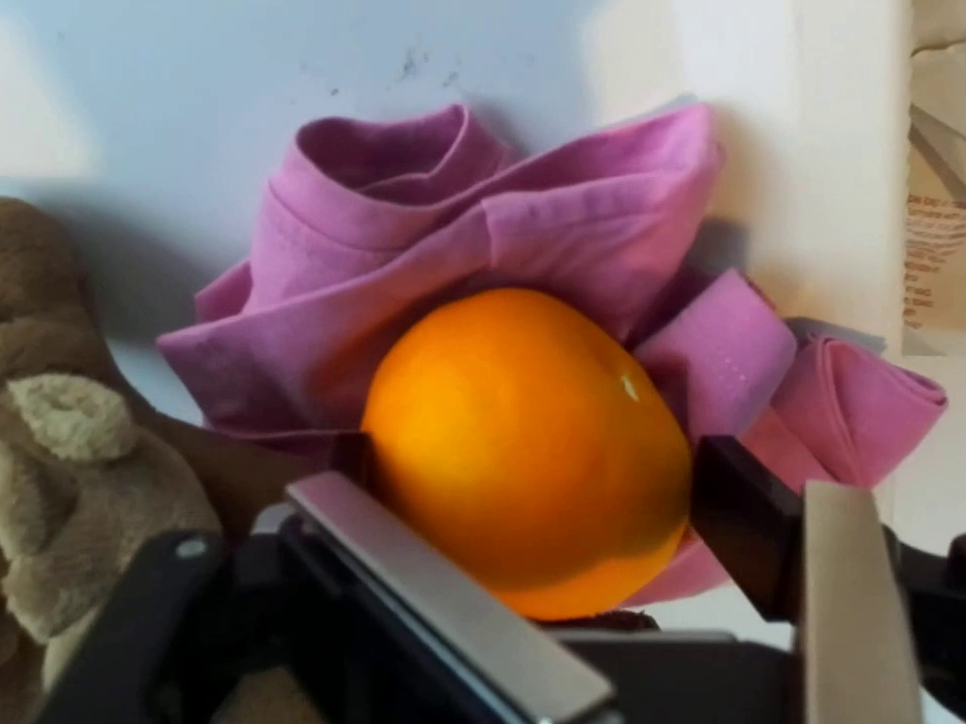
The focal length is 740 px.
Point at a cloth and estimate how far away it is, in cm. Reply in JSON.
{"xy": [395, 231], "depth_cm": 14.9}
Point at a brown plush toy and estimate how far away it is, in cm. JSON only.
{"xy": [84, 483], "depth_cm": 14.1}
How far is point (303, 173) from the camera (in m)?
0.145
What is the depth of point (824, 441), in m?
0.184
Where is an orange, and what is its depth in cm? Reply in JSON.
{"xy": [521, 443], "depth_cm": 13.9}
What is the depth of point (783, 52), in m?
0.151
